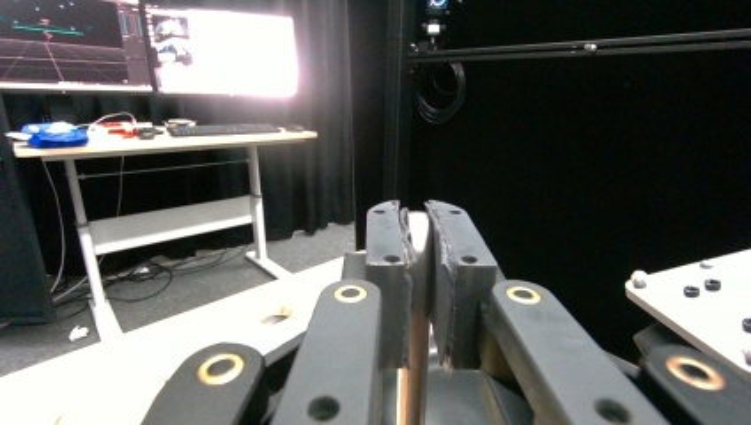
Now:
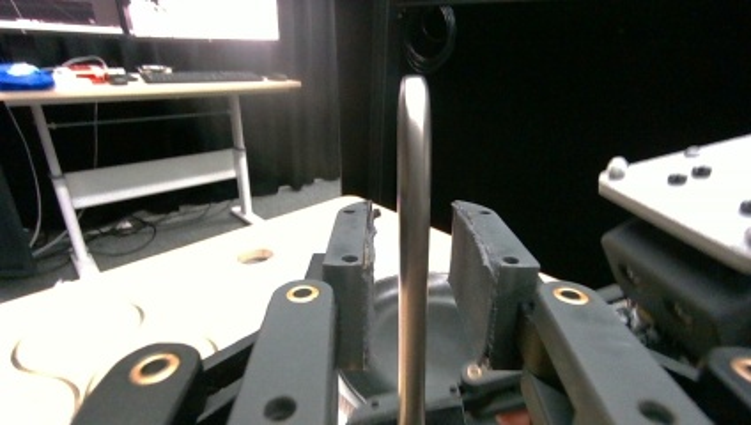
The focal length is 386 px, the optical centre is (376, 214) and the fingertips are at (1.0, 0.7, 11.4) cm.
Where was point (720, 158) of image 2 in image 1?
[729, 270]
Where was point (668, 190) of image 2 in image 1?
[684, 301]
